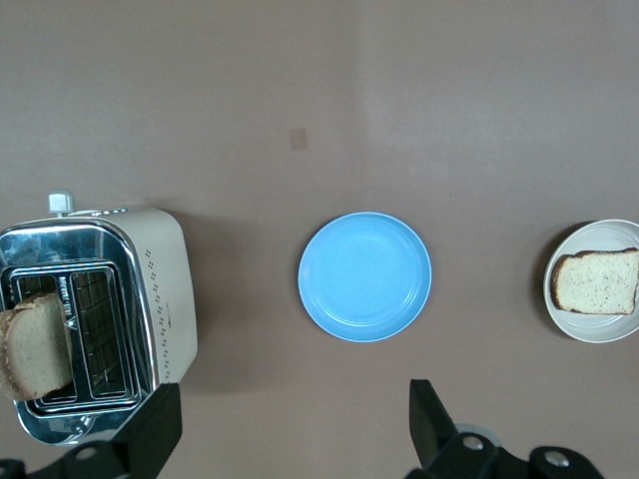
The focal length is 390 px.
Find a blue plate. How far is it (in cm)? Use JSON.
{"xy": [364, 266], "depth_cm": 58.5}
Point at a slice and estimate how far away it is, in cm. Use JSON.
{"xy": [593, 281], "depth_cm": 59.8}
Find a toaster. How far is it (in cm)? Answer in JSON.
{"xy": [114, 264], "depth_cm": 39.1}
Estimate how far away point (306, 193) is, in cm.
57.1
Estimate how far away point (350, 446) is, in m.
0.640
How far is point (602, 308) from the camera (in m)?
0.604
